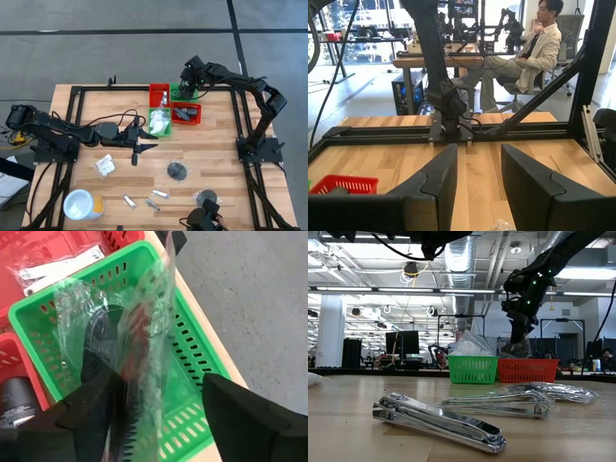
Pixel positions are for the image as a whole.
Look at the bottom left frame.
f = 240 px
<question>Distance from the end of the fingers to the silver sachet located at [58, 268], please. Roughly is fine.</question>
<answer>~15 cm</answer>
